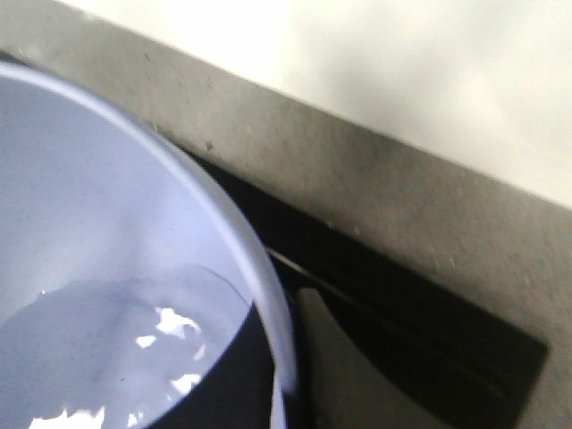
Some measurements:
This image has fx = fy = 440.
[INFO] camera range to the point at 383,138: 16 inches
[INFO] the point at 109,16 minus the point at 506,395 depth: 11 inches
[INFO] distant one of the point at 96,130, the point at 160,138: The point at 96,130
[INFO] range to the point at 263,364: 3 inches
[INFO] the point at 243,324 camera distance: 4 inches
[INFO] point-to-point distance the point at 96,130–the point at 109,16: 20 inches
